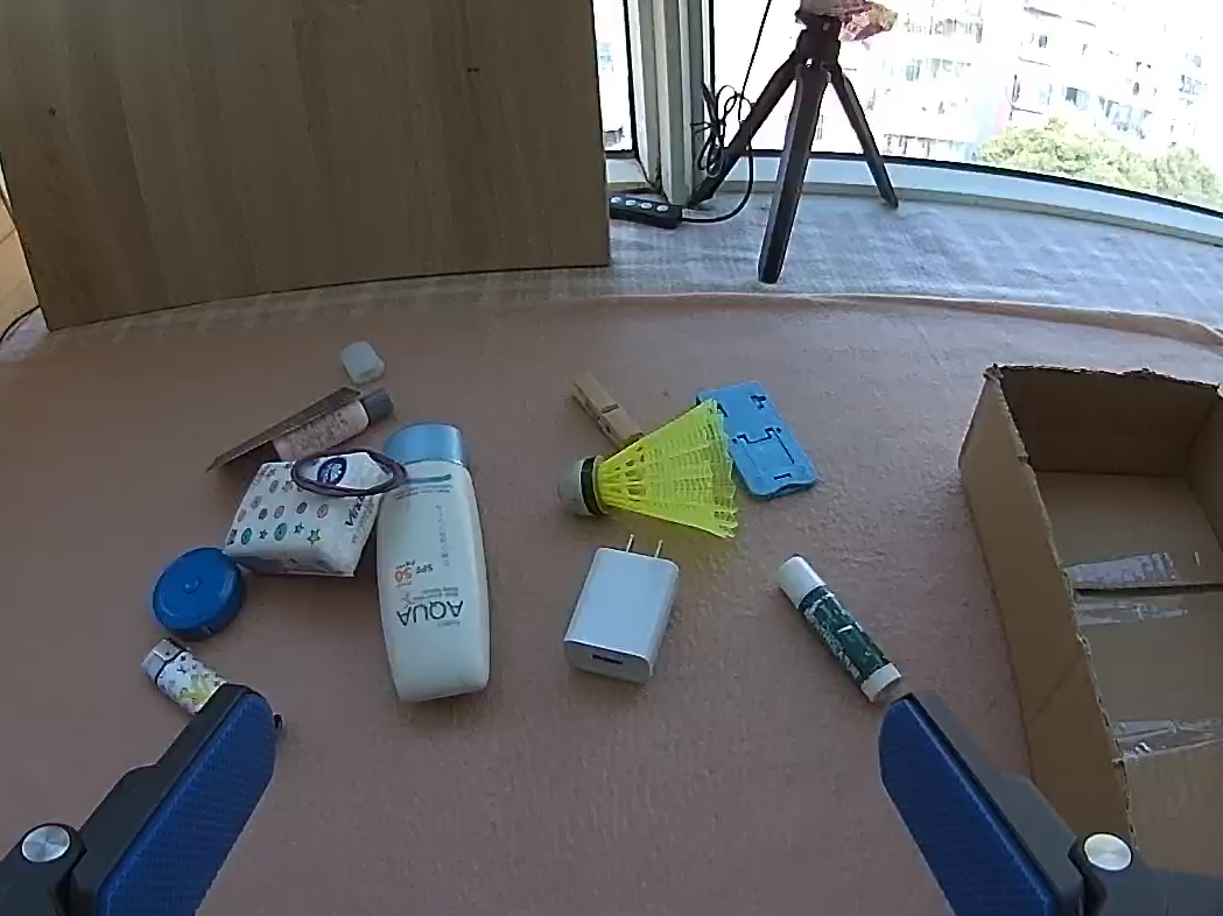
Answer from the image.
Query: Sliding the lotion bottle at (434,575) straight sideways in the image until it meets the shuttlecock, which direction would it travel: left or right?
Result: right
Query: Always grabbing the rightmost remaining item in view, which of the blue disc or the shuttlecock gets picked second?
Result: the blue disc
Query: Scanning this photo from top to bottom, which do you reach first, the shuttlecock or the white charger?
Result: the shuttlecock
Query: Which side of the white charger, left or right as the camera sees it, would you poke so that it slides farther from the blue disc?
Result: left
Query: If the photo were cut vertically halfway between the lotion bottle at (434,575) and the white charger, would the white charger be on the left or right piece?
Result: right
